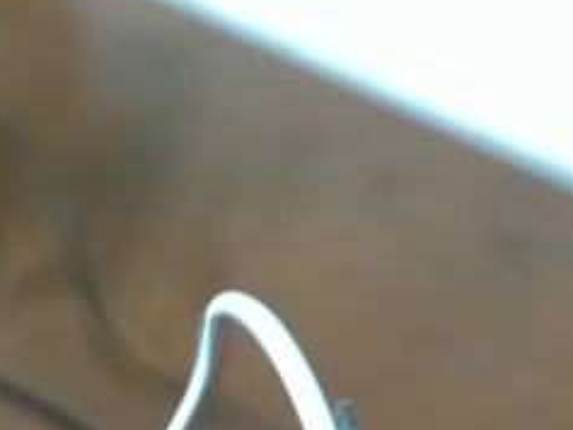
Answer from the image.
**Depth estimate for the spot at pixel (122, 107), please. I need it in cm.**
70.1 cm

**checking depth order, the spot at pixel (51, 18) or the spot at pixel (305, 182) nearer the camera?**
the spot at pixel (305, 182)

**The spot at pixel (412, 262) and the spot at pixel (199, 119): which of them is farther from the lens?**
the spot at pixel (199, 119)

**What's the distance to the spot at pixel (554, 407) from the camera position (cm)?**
43.0 cm

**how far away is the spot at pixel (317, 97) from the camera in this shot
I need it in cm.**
71.2 cm

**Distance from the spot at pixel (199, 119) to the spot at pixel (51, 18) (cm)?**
27.0 cm

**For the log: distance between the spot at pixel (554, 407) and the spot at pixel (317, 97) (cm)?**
37.4 cm

